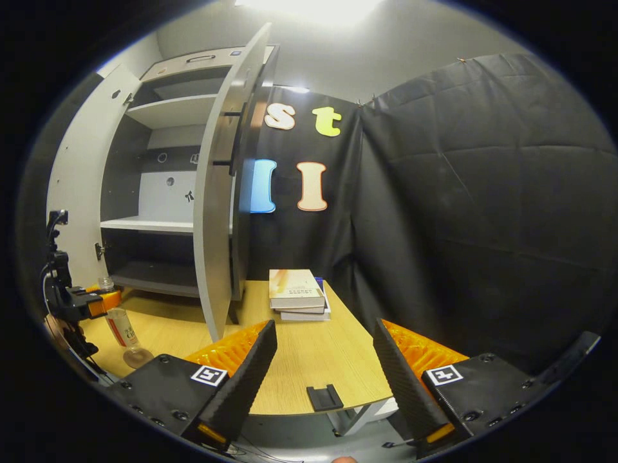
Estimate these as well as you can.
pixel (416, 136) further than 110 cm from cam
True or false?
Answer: False.
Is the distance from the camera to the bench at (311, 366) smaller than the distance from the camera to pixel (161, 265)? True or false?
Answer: True.
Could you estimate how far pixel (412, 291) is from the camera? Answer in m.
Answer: 0.78 m.
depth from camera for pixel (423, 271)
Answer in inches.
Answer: 29 in.
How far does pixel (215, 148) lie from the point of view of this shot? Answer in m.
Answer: 0.27 m.
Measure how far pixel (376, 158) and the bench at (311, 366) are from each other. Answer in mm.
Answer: 1131 mm.
